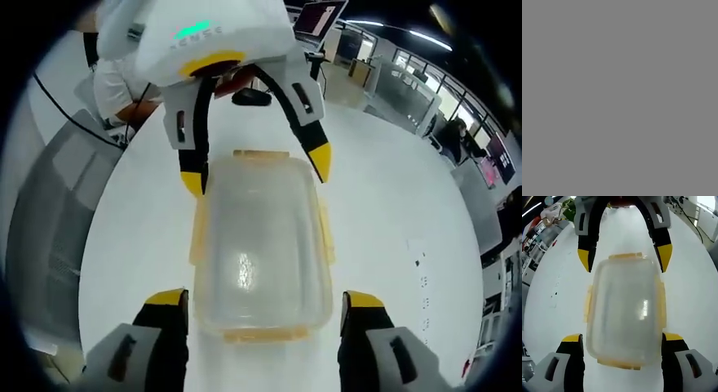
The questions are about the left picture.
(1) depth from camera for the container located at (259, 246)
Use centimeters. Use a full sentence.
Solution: Relative to the camera, the container located at (259, 246) sits at a depth of 19.7 centimeters.
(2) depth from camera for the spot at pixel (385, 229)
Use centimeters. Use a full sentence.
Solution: Relative to the camera, the spot at pixel (385, 229) sits at a depth of 22.9 centimeters.
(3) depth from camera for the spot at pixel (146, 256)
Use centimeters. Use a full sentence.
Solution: Relative to the camera, the spot at pixel (146, 256) sits at a depth of 18.5 centimeters.
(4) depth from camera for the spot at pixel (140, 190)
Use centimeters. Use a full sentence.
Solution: Relative to the camera, the spot at pixel (140, 190) sits at a depth of 23.4 centimeters.
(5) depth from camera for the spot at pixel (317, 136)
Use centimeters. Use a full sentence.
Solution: Relative to the camera, the spot at pixel (317, 136) sits at a depth of 12.2 centimeters.
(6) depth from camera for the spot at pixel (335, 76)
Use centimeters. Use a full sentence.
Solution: Relative to the camera, the spot at pixel (335, 76) sits at a depth of 270.7 centimeters.
